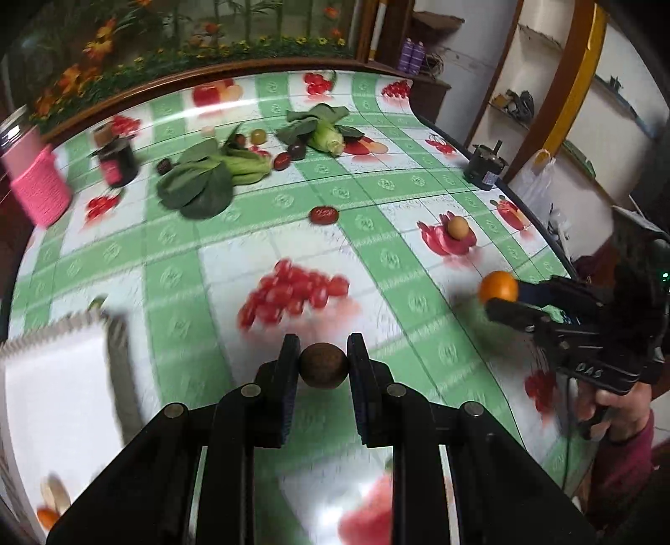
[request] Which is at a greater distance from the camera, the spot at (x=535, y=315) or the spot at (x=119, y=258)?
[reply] spot at (x=119, y=258)
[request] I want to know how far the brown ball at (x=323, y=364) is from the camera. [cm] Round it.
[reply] 11
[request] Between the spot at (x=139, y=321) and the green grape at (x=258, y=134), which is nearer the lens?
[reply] spot at (x=139, y=321)
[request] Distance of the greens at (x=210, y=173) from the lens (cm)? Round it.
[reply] 24
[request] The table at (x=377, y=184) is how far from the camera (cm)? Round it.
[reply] 31
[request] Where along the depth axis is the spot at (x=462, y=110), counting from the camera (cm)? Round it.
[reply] 122
